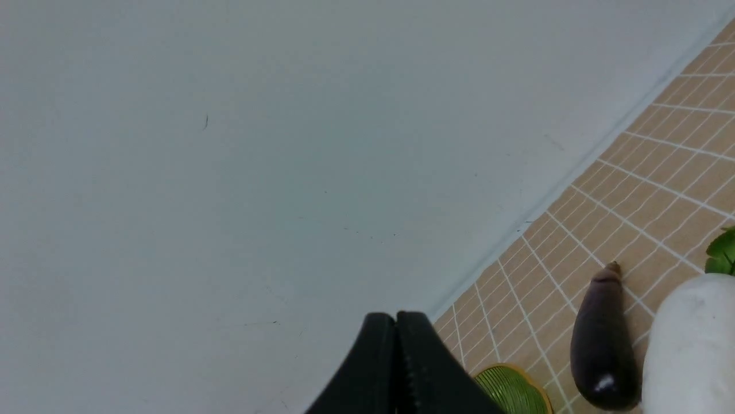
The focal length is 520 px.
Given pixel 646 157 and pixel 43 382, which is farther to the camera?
pixel 43 382

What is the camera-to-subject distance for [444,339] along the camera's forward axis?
27.28 inches

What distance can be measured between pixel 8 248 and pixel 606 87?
77.4cm

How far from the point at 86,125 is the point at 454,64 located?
435mm

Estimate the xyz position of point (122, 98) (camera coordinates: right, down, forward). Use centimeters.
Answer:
(-29.0, -13.3, 59.2)

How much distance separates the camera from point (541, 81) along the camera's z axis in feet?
2.146

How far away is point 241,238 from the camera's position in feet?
2.174

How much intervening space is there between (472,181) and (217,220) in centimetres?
33.3

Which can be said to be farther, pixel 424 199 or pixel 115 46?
pixel 424 199

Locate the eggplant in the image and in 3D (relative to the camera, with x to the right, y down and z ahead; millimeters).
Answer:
(603, 344), at (158, 90, 368)

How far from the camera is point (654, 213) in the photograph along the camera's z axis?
49.7 cm

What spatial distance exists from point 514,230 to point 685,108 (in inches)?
9.95

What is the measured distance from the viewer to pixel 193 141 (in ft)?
2.017

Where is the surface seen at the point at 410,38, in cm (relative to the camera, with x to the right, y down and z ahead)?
(3.7, -20.7, 60.6)

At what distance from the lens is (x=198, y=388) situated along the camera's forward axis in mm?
727

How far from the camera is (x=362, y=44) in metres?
0.595

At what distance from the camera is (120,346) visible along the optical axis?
69.5 cm
